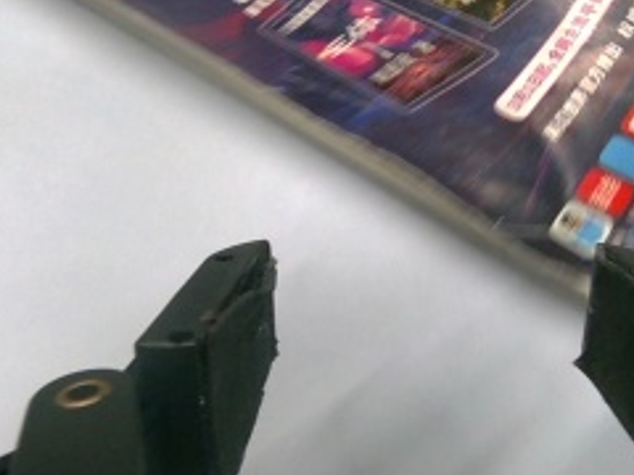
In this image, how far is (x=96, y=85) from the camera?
187 mm

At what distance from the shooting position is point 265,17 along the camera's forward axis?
19.2 cm

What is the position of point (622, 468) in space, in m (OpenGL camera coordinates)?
(0.066, -0.050, -0.116)

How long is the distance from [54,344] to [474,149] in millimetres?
117

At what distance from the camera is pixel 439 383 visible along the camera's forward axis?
0.422ft

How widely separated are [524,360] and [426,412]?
0.027 meters

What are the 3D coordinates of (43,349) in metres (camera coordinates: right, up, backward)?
(-0.062, -0.026, -0.138)

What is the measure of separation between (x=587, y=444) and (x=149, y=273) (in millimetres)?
111

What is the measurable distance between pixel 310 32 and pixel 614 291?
0.136 meters

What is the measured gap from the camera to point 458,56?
180 mm

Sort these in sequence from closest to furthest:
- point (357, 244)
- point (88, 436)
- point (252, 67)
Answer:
point (88, 436)
point (357, 244)
point (252, 67)

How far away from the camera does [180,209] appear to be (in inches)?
6.24

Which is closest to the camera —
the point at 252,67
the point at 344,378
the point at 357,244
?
the point at 344,378

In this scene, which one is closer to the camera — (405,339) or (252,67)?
(405,339)

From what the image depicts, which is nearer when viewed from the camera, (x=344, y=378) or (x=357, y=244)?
(x=344, y=378)

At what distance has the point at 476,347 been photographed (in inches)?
5.24

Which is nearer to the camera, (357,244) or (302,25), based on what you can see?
(357,244)

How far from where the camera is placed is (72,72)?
7.49 inches

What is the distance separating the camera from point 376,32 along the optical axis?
0.187 metres

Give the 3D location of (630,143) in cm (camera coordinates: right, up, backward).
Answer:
(9.0, 2.7, -15.6)

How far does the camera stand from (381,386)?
129 mm

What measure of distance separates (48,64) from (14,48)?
0.015 metres

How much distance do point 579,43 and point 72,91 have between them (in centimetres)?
16.2
